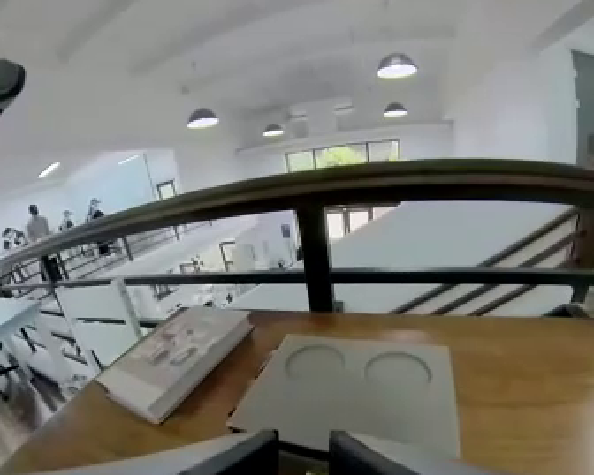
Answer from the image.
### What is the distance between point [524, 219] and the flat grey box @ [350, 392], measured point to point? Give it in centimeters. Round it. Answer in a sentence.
The flat grey box @ [350, 392] lies at a distance from point [524, 219] of about 218 centimeters.

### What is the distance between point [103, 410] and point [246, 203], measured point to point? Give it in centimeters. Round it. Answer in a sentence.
Point [246, 203] lies at a distance from point [103, 410] of about 51 centimeters.

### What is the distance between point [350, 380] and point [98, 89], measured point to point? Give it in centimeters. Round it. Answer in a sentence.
Point [98, 89] lies at a distance from point [350, 380] of about 635 centimeters.

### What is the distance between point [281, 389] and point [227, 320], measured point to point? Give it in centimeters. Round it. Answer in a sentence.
Point [227, 320] lies at a distance from point [281, 389] of about 25 centimeters.

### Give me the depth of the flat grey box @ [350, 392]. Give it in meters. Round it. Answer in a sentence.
In camera coordinates, the flat grey box @ [350, 392] has a depth of 0.26 meters.

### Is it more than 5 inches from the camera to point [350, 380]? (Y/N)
Y

